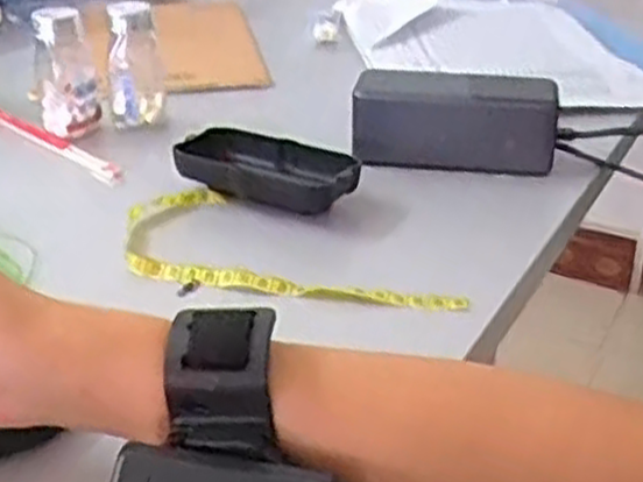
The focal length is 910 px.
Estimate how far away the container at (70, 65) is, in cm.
60.0
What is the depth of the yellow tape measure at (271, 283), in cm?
48.1
